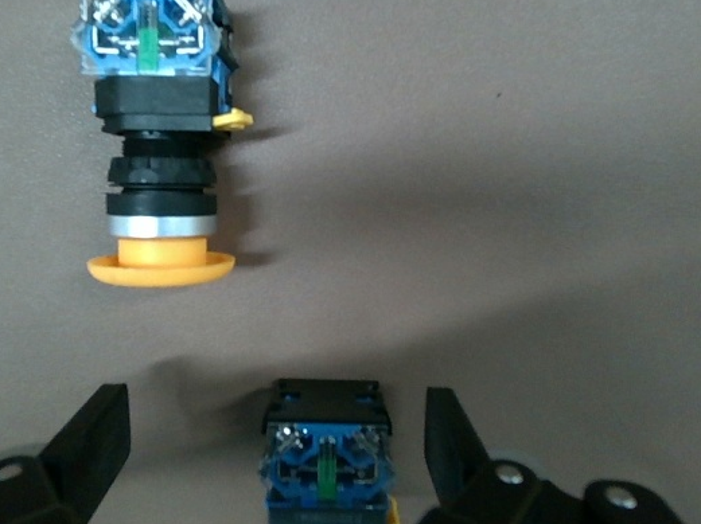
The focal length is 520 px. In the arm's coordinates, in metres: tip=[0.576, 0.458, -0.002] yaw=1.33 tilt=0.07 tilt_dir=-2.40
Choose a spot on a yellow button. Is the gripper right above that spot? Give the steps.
Yellow button: at (324, 457)
Where the gripper would land: (282, 399)
Error right in the picture ≈ 0.014 m
Error up in the picture ≈ -0.006 m
Picture right, in the arm's axes = (cos(yaw), sin(yaw)) = (cos(1.33), sin(1.33)) = (0.238, 0.971)
Picture up, in the arm's axes = (-sin(yaw), cos(yaw)) = (-0.971, 0.238)
Move = error right × picture right + error up × picture up = 0.014 × (0.238, 0.971) + (-0.006) × (-0.971, 0.238) = (0.009, 0.012) m
New position = tip + move = (0.576, 0.458) + (0.009, 0.012) = (0.585, 0.470) m
Length of the move = √(0.009² + 0.012²) = 0.015 m
Lined up (within 0.02 m)? 0.015 < 0.02, so yes
